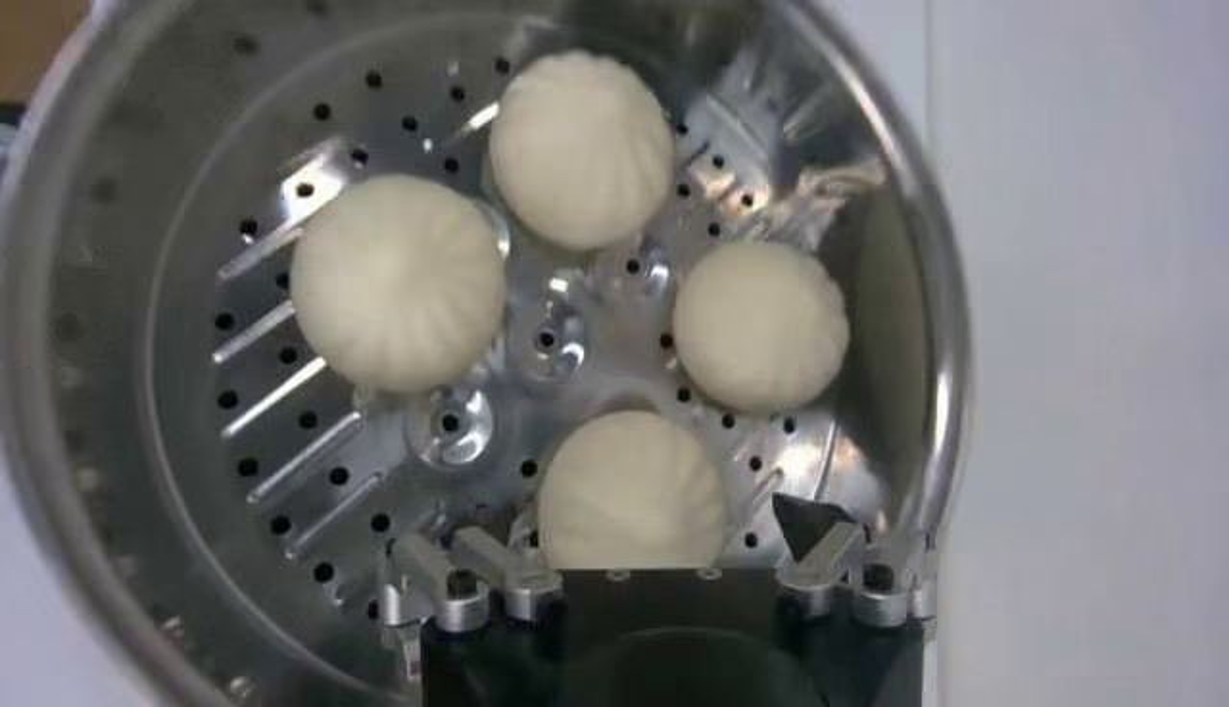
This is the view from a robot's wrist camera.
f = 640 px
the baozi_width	0.070 m
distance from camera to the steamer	0.229 m
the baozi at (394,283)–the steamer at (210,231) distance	0.084 m
